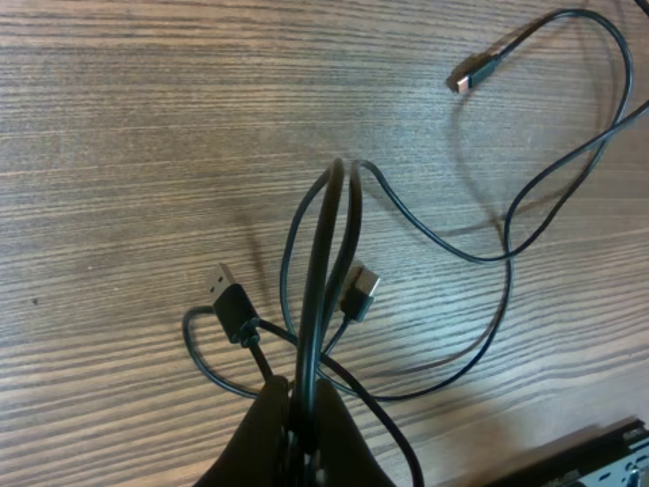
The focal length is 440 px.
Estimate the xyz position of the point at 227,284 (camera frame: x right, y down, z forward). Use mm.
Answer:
(-47, 20, 209)

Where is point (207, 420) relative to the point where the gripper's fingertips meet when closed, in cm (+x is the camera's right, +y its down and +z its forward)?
(-6.0, 6.5, 14.7)

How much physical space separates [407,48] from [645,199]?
9.67 inches

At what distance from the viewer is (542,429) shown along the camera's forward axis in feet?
1.310

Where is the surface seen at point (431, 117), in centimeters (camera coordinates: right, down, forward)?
(5.7, -6.7, 23.6)

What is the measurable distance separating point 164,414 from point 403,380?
0.155 metres

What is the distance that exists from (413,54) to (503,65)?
6.0 cm

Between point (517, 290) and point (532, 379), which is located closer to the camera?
point (517, 290)

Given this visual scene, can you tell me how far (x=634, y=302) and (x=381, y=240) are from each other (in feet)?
0.909

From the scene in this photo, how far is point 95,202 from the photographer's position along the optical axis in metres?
0.180

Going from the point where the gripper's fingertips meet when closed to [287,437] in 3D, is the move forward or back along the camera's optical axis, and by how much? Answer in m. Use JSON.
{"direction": "back", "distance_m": 0.017}

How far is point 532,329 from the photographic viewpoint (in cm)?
33.9

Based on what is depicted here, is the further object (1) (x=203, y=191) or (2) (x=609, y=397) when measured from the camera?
(2) (x=609, y=397)

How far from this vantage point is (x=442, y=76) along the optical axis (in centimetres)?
23.0

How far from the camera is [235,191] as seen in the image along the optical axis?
204 mm

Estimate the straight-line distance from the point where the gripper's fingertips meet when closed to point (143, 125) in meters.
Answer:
0.136

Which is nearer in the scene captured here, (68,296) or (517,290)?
(68,296)

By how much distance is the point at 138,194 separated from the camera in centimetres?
18.6

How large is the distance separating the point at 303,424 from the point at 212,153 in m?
0.144

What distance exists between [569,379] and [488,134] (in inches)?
9.94

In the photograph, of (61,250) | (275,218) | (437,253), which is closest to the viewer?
(61,250)

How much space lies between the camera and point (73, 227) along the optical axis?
0.590 ft

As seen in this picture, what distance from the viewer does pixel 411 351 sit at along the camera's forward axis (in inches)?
11.48

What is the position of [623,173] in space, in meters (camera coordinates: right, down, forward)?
(0.213, -0.050, 0.320)

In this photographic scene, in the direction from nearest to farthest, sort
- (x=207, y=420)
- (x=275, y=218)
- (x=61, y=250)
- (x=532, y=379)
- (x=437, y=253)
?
1. (x=61, y=250)
2. (x=275, y=218)
3. (x=207, y=420)
4. (x=437, y=253)
5. (x=532, y=379)

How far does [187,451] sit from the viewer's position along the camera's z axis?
24.3 centimetres

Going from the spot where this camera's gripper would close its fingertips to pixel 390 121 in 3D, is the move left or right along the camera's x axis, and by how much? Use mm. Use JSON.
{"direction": "right", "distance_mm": 39}
